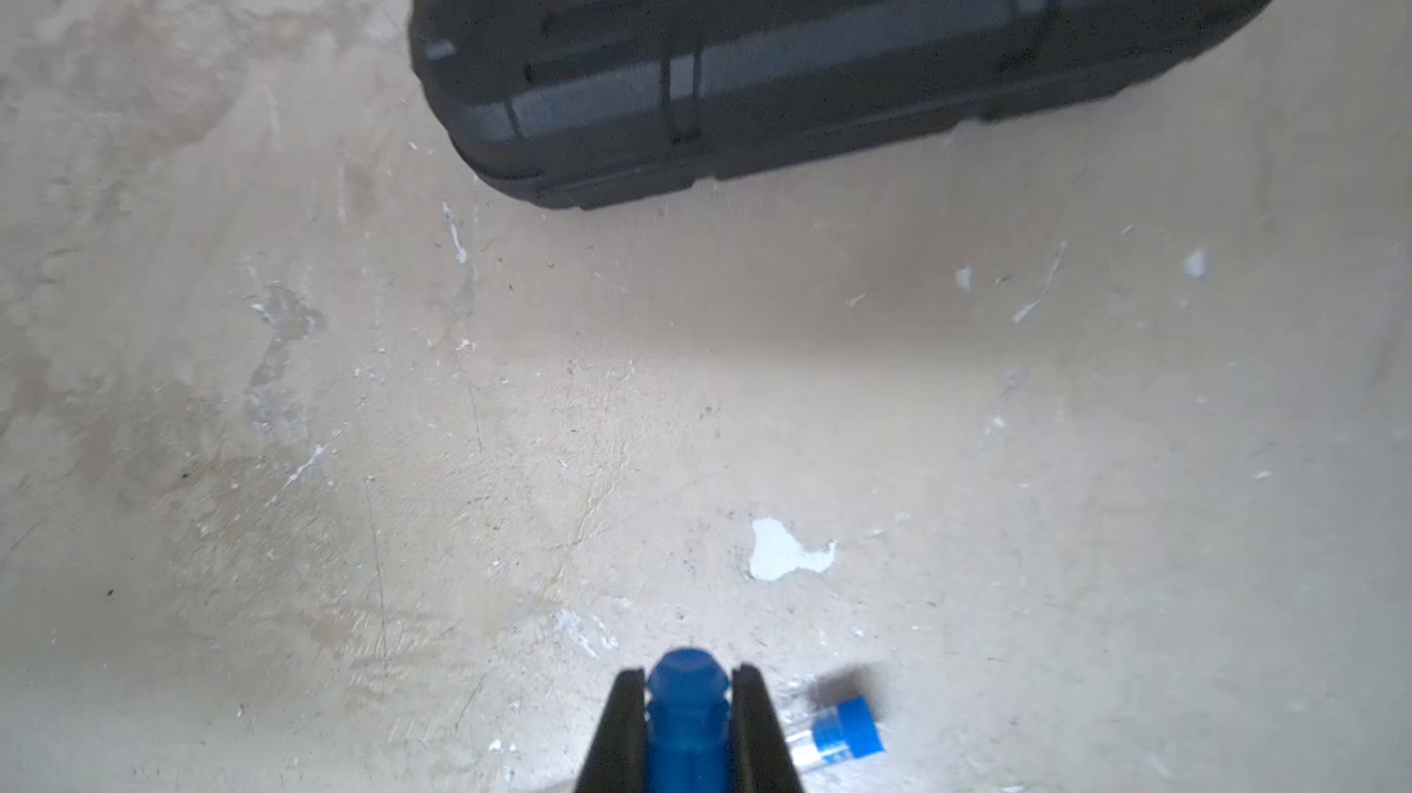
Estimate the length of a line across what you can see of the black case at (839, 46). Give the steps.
True size ≈ 23.1 cm
Edges: (412, 46), (1211, 46)
Size in pixels = 1211 - 412 = 799 px
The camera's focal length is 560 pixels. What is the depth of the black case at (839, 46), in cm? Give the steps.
Distance from the camera = focal length × true size / size in pixels = 560 × 23.1 / 799 = 16.2 cm
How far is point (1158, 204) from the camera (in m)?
0.19
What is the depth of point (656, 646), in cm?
20.7
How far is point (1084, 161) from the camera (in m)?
0.19
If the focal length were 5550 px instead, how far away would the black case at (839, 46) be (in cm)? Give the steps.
Distance from the camera = focal length × true size / size in pixels = 5550 × 23.1 / 799 = 160.5 cm
